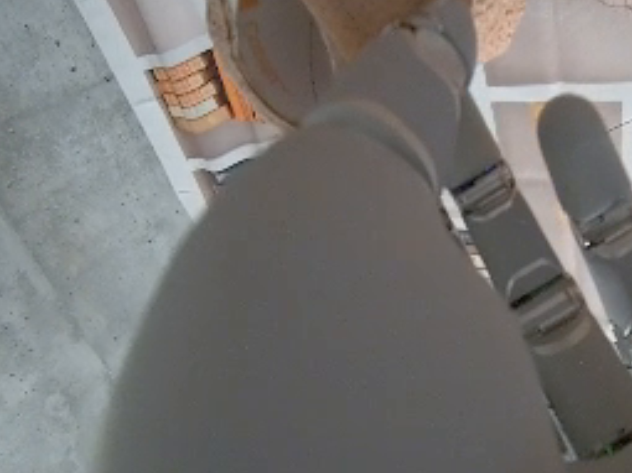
Prompt: Can you tell how far the spot at pixel x=563, y=68 is from the camera? Round it.
Response: Somewhere near 53 cm.

Prompt: What distance separates the spot at pixel x=58, y=43 from the spot at pixel x=78, y=333? Round it.
Response: approx 39 cm

Prompt: What's the straight distance from the spot at pixel x=97, y=248 over to the spot at pixel x=563, y=68? Round it.
Response: Best guess: 77 cm.

Prompt: Camera-to-spot at pixel x=159, y=65 range? Round it.
Response: About 87 cm from the camera.

Prompt: How far does the spot at pixel x=40, y=273 sit from the spot at pixel x=159, y=65? Round it.
Response: Approximately 33 cm.

